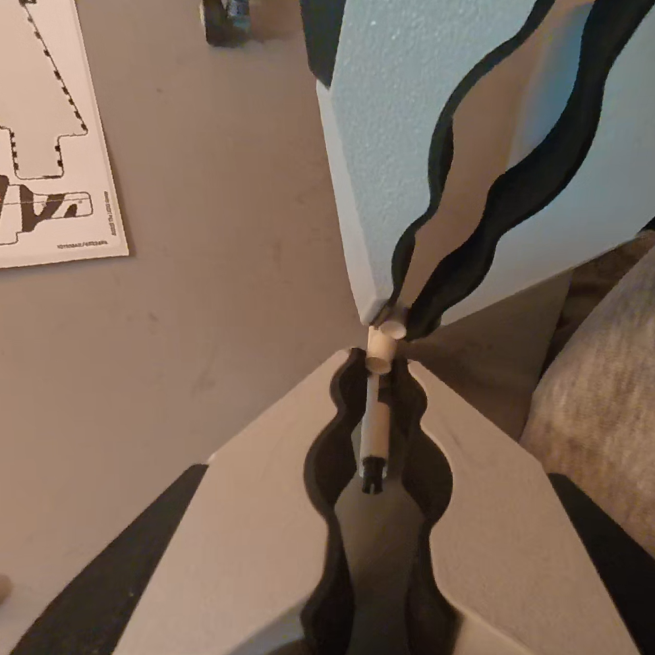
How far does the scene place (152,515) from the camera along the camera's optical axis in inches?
3.35

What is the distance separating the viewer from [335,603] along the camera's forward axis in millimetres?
68

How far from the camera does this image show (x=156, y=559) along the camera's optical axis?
0.077 metres

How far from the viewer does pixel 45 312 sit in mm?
158

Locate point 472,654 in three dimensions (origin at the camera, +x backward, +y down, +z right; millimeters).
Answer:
(-61, 43, 19)

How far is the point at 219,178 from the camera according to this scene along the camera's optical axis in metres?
0.187

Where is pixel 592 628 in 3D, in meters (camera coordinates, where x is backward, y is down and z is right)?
(-0.059, 0.039, 0.034)

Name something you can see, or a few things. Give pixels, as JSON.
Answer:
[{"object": "thin white axle", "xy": [375, 423]}]

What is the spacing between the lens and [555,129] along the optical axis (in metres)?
0.100

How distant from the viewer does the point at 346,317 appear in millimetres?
167

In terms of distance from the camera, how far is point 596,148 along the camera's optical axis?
0.086 m
